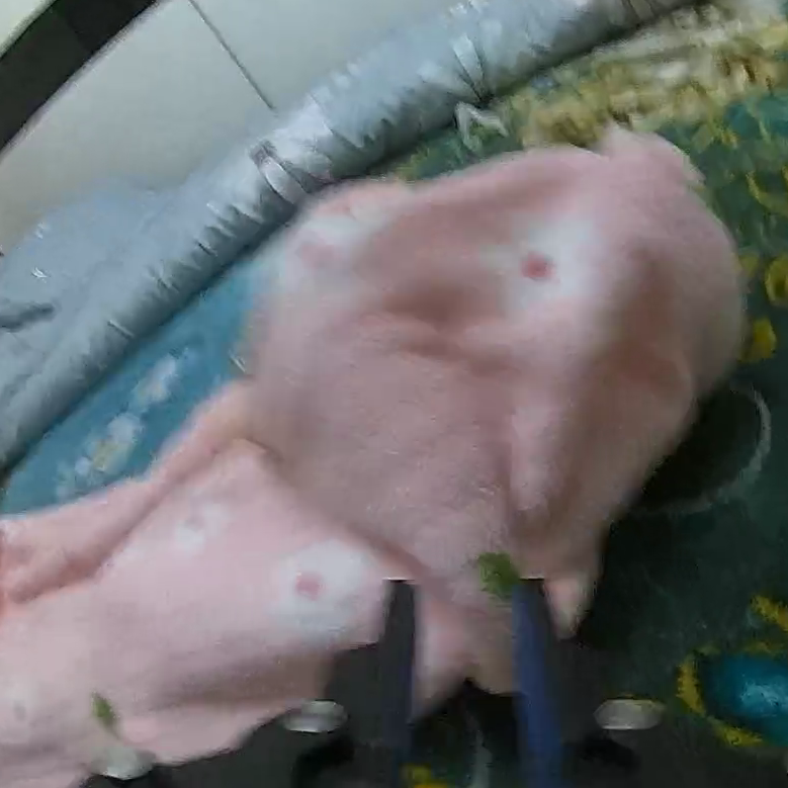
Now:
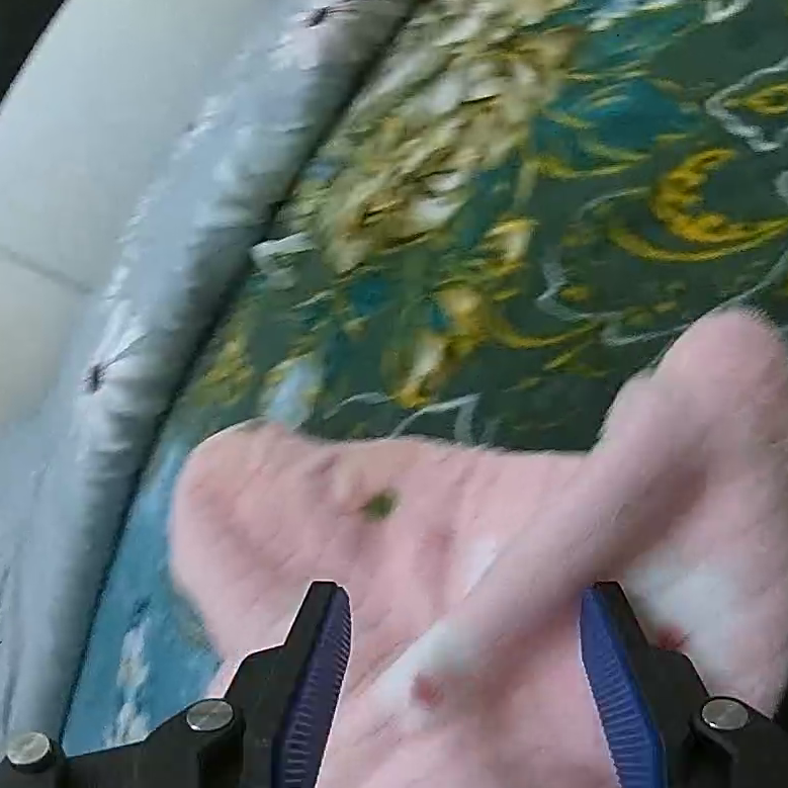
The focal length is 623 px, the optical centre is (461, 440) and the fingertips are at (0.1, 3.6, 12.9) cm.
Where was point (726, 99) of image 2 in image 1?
out of view
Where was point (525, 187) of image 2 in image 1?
[699, 141]
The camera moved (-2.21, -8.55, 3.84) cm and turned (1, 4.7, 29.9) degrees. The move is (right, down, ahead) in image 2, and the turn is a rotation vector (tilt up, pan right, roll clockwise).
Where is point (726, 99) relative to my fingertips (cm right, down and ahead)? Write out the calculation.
Match in image 1: out of view, so can't triangulate
Depth by eye ≈ 21.2 cm
Right of the camera ≈ 11.0 cm
Down from the camera ≈ -14.1 cm
From the fingertips = (right, down, depth) - fingertips = (11.0, -14.1, 21.2) - (0.1, 3.6, 12.9) = (10.9, -17.7, 8.3) cm
Would closing now pinch that exact spot? no
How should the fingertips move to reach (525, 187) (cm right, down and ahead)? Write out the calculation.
Match in image 1: (699, 141)
Lens distortion: too large to triangulate
Depth by eye ≈ 28.8 cm
Right of the camera ≈ 3.2 cm
Down from the camera ≈ -12.5 cm
From the fingertips = (right, down, depth) - fingertips = (3.2, -12.5, 28.8) - (0.1, 3.6, 12.9) = (3.1, -16.1, 15.9) cm
Would closing now pinch that exact spot? no
